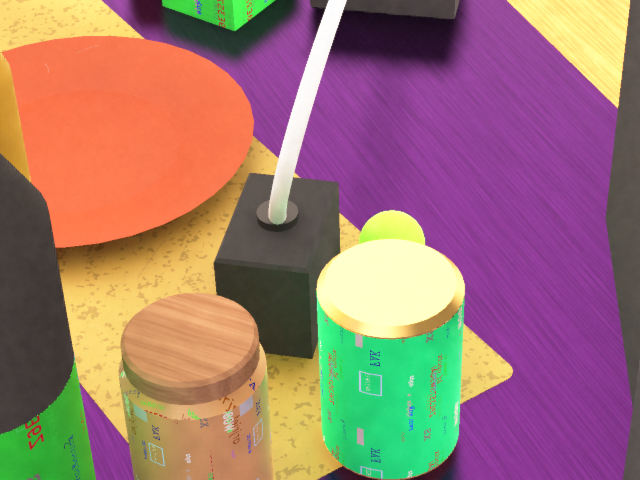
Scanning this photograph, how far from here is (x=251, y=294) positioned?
0.878m

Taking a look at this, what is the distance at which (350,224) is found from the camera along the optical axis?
3.270 feet

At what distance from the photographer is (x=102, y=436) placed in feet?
2.828

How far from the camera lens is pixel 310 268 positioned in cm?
86.3

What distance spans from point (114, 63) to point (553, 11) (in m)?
1.644

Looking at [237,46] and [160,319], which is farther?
[237,46]

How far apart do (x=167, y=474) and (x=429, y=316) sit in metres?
0.147

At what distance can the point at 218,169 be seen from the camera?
1.020m

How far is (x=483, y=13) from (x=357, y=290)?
0.462 meters

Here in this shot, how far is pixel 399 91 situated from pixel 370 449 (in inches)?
14.42

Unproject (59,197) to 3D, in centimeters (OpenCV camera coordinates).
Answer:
(-16.8, -2.7, 102.0)

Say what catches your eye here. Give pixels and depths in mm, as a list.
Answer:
- can [390, 358]: 770 mm

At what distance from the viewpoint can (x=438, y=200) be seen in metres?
1.014

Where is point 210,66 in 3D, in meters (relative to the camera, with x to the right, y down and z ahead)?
(-0.077, -0.122, 1.110)

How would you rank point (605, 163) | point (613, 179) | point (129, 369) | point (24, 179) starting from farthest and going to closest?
point (605, 163)
point (613, 179)
point (129, 369)
point (24, 179)

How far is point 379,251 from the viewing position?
31.68 inches

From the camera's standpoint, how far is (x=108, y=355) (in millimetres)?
910

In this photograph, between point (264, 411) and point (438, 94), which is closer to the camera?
point (264, 411)
